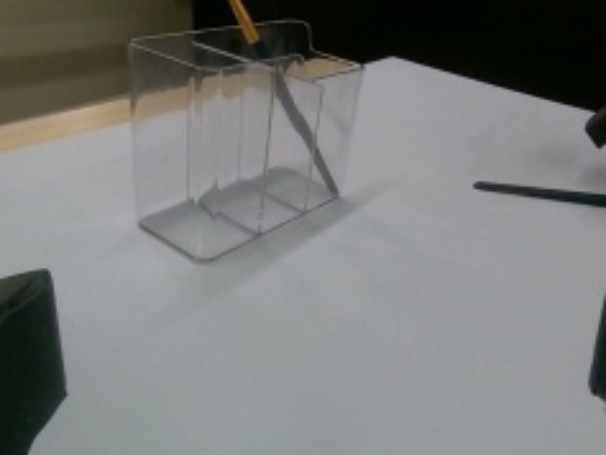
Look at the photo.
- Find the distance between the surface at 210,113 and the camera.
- 9.8 in.
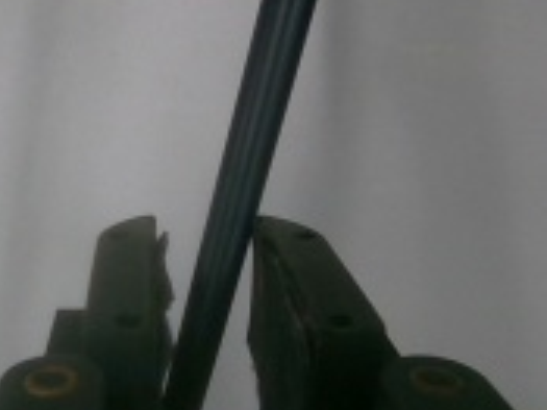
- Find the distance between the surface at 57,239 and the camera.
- 6.3 in.
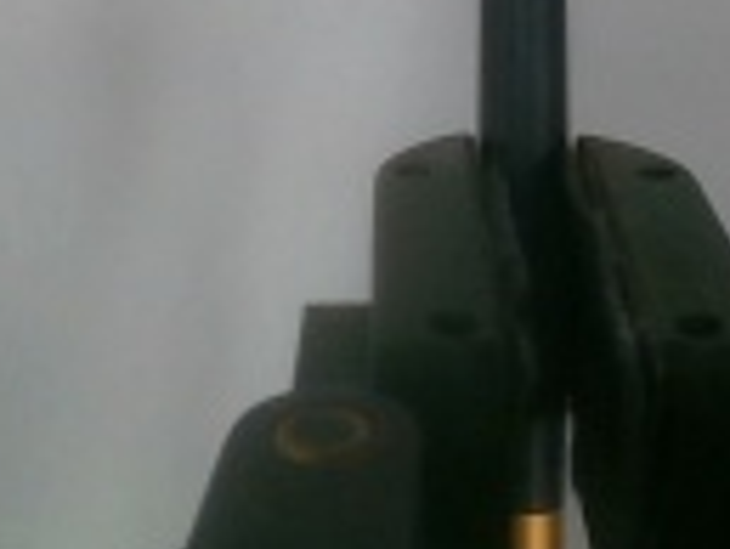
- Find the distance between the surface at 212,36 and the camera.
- 6.4 in.
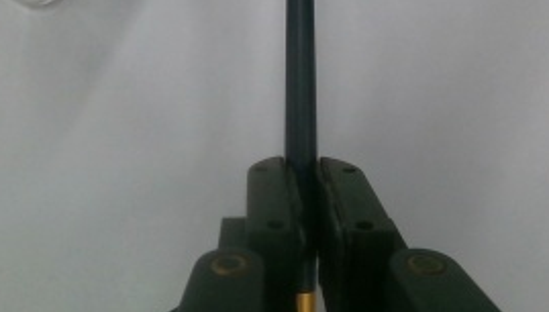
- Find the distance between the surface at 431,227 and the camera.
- 5.5 in.
